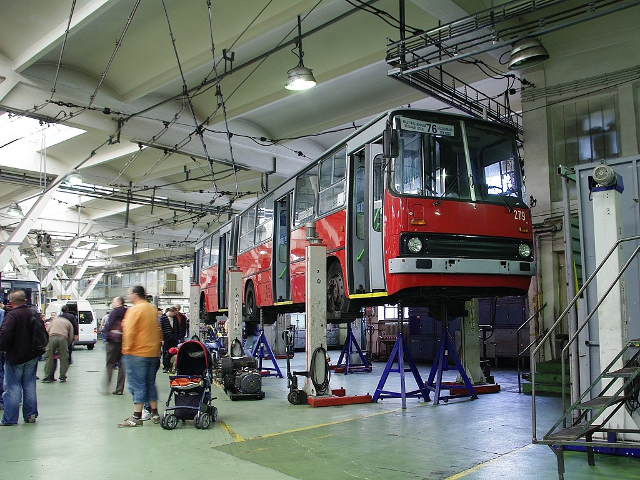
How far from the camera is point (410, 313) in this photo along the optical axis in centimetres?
1703

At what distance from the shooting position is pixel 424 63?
446 inches

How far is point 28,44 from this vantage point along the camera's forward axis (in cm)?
1155

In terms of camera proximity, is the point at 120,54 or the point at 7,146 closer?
the point at 120,54

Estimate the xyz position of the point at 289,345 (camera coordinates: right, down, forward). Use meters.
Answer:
(-0.58, 2.03, 10.76)

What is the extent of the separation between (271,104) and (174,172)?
262 inches

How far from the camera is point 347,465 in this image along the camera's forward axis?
5.18m

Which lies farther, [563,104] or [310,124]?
[310,124]

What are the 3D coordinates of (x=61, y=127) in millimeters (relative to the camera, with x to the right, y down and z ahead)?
(-7663, -3326, 16672)

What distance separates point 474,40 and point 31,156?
14310 millimetres

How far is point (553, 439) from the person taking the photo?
4531mm

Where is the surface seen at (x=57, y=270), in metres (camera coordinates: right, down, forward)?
(-13.95, 1.65, 29.92)

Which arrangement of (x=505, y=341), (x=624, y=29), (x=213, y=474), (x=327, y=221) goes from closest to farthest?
(x=213, y=474) → (x=327, y=221) → (x=624, y=29) → (x=505, y=341)

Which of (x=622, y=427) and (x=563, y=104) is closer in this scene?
(x=622, y=427)

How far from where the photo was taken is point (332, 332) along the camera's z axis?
25188mm

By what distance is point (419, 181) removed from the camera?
25.1ft

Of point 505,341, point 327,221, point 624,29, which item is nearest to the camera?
point 327,221

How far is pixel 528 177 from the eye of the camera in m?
12.5

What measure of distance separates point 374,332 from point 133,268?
26.4 m

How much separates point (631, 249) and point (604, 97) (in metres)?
6.68

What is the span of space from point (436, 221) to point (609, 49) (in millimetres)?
6994

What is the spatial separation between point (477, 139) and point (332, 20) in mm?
4196

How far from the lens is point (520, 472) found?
492cm
